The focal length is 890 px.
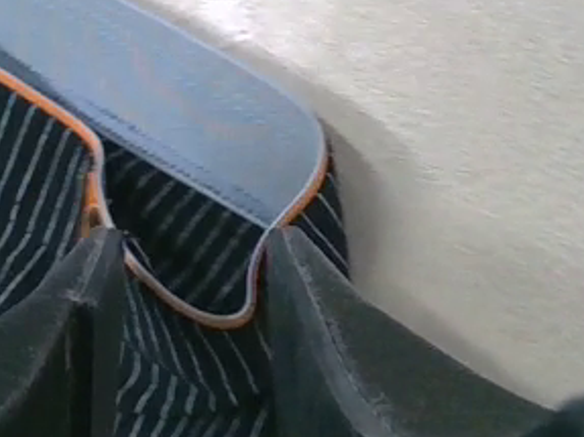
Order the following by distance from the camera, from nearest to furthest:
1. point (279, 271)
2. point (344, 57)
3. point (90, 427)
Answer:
point (90, 427), point (279, 271), point (344, 57)

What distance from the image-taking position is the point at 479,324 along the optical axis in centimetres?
17.3

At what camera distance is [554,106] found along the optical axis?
6.73 inches

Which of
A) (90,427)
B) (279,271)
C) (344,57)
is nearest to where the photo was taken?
(90,427)

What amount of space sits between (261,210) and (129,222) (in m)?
0.029

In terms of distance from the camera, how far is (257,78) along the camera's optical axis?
183 mm

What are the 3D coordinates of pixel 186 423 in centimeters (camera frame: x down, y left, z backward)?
(4.1, 2.2, -18.0)

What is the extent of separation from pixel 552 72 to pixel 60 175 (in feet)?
0.338

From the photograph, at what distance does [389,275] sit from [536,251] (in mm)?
28

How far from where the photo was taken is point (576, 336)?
0.555 feet

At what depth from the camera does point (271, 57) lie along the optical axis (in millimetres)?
185

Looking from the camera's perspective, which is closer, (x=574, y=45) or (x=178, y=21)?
(x=574, y=45)

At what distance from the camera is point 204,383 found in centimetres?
18.1

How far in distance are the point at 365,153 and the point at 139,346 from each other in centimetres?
6.1

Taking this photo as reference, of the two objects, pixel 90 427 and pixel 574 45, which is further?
pixel 574 45

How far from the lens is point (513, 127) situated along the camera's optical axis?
6.80 inches

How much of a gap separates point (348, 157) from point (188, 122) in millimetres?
35

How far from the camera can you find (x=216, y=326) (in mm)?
181

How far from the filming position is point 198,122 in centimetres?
18.6

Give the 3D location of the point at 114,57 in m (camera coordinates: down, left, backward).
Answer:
(-0.036, 0.039, -0.191)

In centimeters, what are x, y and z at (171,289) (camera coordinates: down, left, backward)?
(1.5, 2.5, -18.4)
